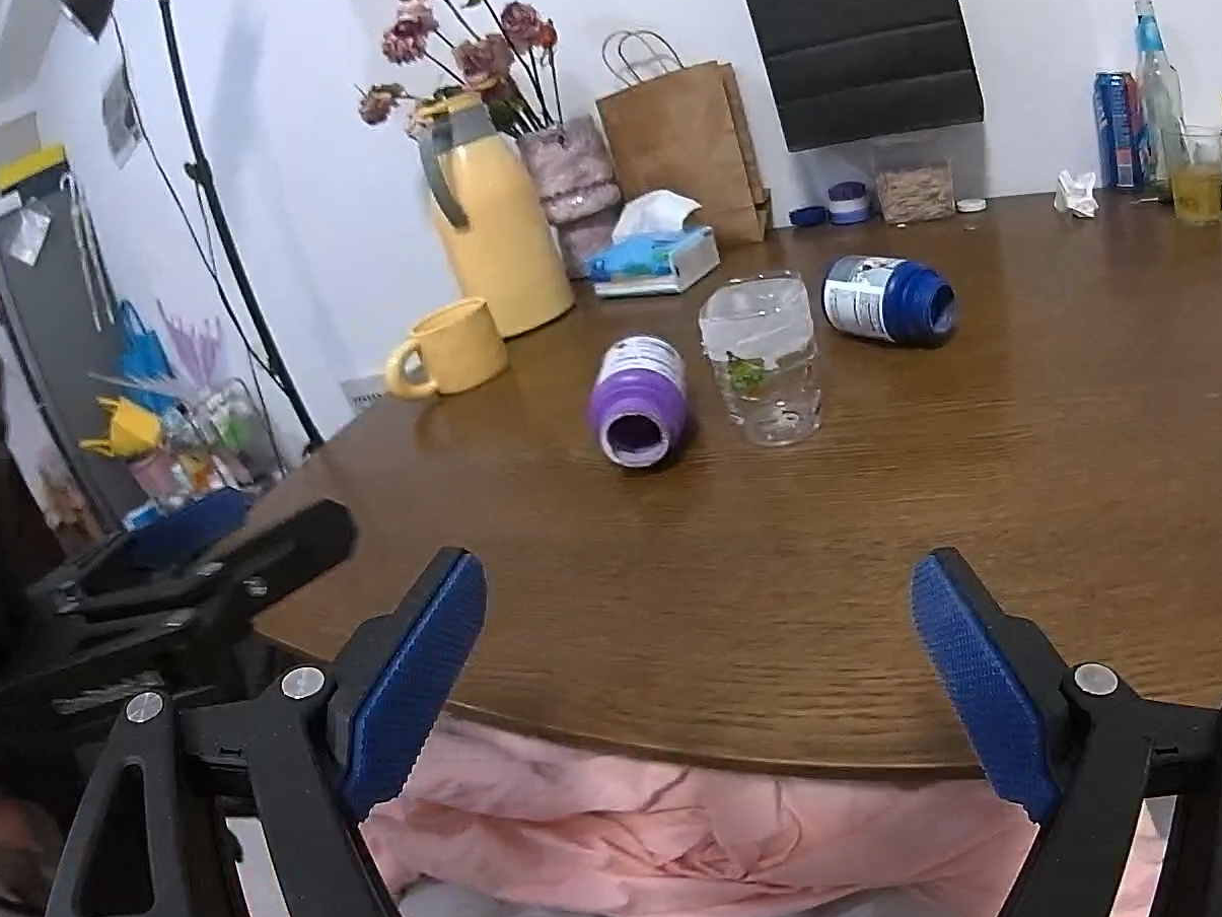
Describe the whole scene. A brown wooden table against a white wall holds a yellow jug and mug, flowers in a vase, a paper bag, a pack of tissues, a clear cup and two open bottles lying on their sides. Black gripper jaws with blue pads reach in from the bottom, above some pink fabric. Various household items are gathered in the background on the left.
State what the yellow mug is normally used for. It is normally used for drinking beverages such as coffee or tea.
Determine the physical width of the blue bottle located at column 886, row 300. Give it in m. 0.063 metres.
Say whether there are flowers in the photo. Yes, there are flowers.
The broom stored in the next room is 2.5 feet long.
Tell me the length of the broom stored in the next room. The broom is 2.5 feet long.
